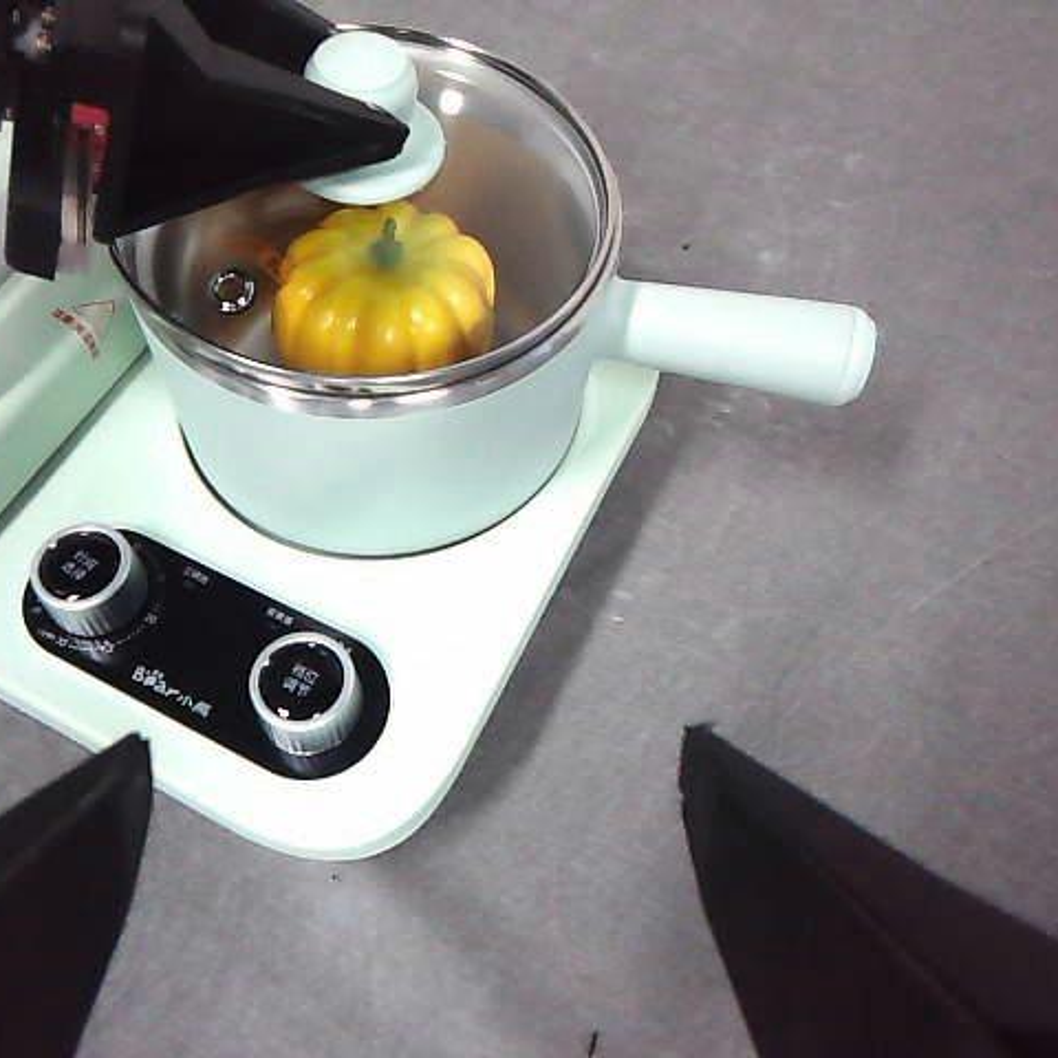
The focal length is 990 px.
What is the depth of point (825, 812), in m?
0.099
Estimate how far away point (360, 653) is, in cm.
32.3
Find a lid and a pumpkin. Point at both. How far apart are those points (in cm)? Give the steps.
Lid: pixel (538, 144), depth ≈ 32.3 cm
Pumpkin: pixel (378, 294), depth ≈ 33.9 cm
Difference across the image ≈ 6.9 cm
Depth difference = 33.9 − 32.3 = 1.6 cm
Total distance = √(difference across the image² + depth difference²) = √(6.9² + 1.6²) = 7.1 cm
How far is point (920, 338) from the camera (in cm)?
45.2
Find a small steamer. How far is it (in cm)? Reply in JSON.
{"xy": [395, 452], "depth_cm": 29.2}
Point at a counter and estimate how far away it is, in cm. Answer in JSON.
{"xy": [924, 620], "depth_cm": 38.2}
